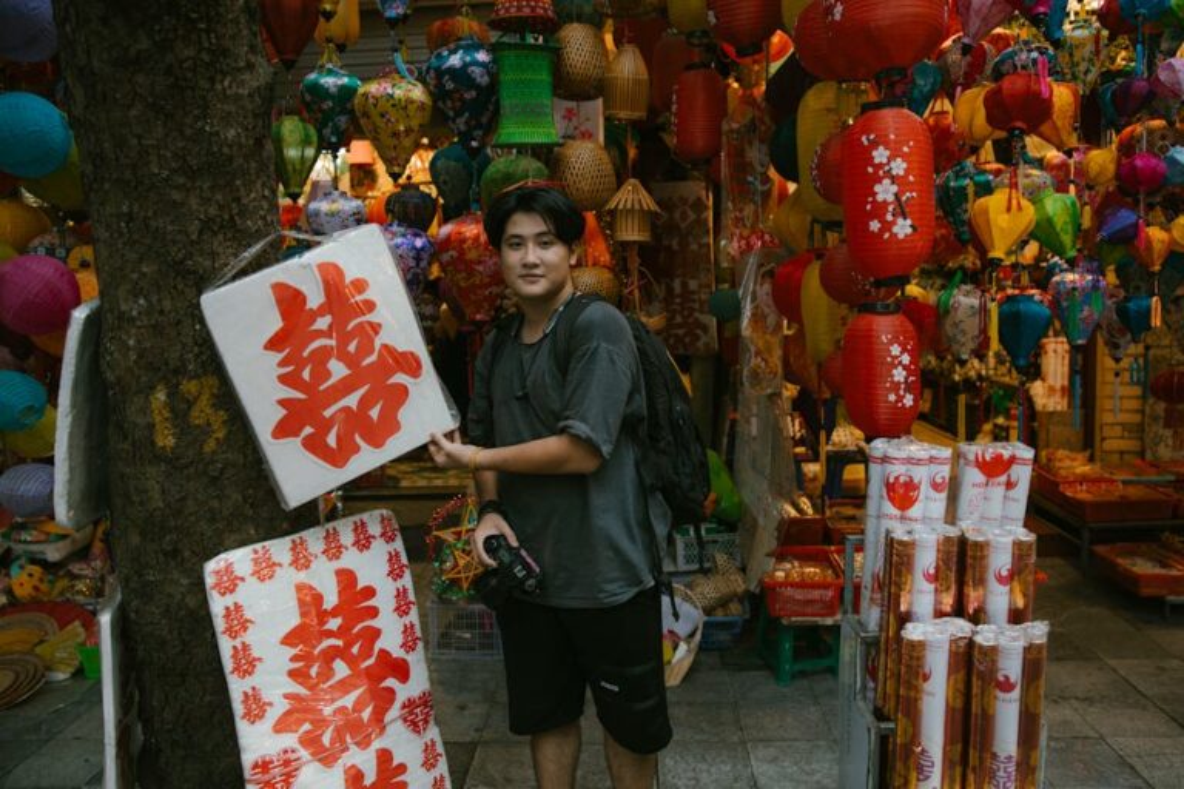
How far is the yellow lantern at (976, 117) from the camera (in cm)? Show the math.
Edge pixels: (968, 88), (981, 146)
Actual size ≈ 33.6 cm
Apparent size = sqrt((981 - 968)^2 + (146 - 88)^2) = 59 px
Focal length ≈ 920 px
Depth = focal length * actual size / apparent size = 920 * 33.6 / 59 = 523.9 cm
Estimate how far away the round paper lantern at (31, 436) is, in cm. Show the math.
Edge pixels: (0, 432), (55, 432)
Actual size ≈ 25.4 cm
Apparent size = 55 - 0 = 55 px
Depth = focal length * actual size / apparent size = 920 * 25.4 / 55 = 424.9 cm
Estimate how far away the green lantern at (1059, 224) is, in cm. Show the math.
Edge pixels: (1061, 192), (1061, 258)
Actual size ≈ 36.5 cm
Apparent size = 258 - 192 = 66 px
Depth = focal length * actual size / apparent size = 920 * 36.5 / 66 = 508.8 cm
